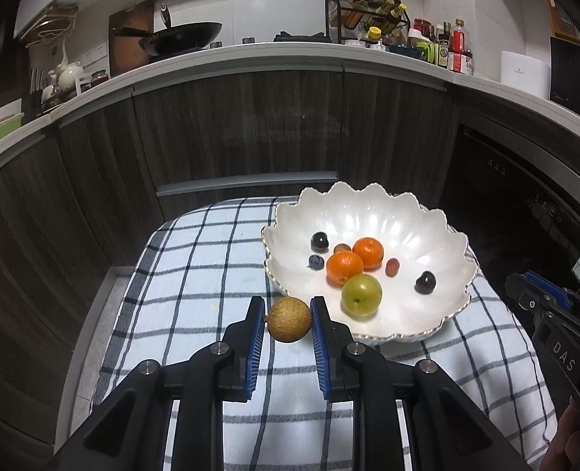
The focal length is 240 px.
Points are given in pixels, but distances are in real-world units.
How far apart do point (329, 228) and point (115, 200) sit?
2.485ft

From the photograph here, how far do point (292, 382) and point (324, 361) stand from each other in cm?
17.7

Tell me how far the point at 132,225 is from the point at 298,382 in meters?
0.833

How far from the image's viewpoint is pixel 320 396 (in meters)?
0.198

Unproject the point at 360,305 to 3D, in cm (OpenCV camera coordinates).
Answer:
(7.7, 7.6, 24.7)

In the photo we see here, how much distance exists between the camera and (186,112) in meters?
0.557

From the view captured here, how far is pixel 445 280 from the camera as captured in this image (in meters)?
0.275

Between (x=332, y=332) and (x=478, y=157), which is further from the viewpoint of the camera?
(x=478, y=157)

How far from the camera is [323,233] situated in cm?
35.5

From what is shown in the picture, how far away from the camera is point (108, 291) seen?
0.836 meters

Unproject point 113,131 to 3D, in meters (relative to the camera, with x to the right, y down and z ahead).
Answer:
(-0.538, -0.325, 0.538)

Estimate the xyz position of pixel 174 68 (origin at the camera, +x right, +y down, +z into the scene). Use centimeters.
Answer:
(-29.3, -43.2, 45.1)

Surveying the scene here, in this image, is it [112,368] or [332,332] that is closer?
[332,332]

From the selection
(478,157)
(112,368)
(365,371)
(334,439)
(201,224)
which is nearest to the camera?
(365,371)

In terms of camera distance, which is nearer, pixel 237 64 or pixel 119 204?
pixel 237 64

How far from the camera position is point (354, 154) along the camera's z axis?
2.247 feet

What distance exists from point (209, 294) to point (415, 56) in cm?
89.1

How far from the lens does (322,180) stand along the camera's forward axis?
28.55 inches

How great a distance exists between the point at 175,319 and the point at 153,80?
616 mm

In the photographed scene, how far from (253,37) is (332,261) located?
68.5 centimetres

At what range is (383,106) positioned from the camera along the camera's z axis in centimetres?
58.9

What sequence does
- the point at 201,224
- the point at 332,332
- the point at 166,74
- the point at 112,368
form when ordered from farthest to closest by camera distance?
the point at 166,74 → the point at 201,224 → the point at 112,368 → the point at 332,332

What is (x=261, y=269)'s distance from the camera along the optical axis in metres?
0.339
